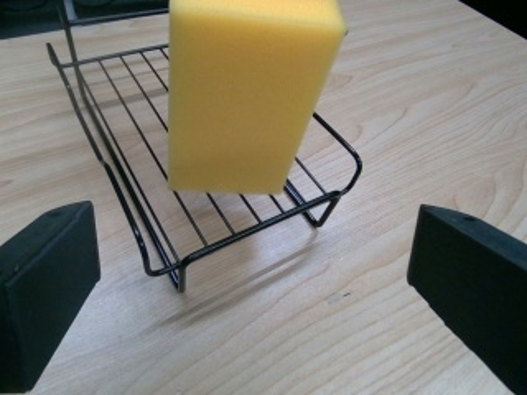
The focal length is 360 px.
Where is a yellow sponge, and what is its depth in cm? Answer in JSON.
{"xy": [254, 46], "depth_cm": 14.3}
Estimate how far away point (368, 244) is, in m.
0.251
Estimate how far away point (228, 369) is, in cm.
19.3
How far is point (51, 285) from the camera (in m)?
0.071
